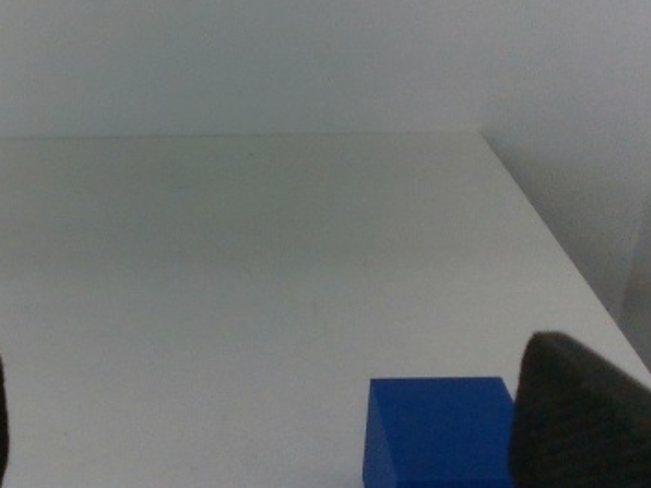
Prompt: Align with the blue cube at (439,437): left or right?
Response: Hmm, right.

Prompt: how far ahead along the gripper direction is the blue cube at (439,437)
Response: 13.5 cm in the pointing direction.

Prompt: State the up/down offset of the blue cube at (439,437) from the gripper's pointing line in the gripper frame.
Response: Estimate: 10.7 cm down.

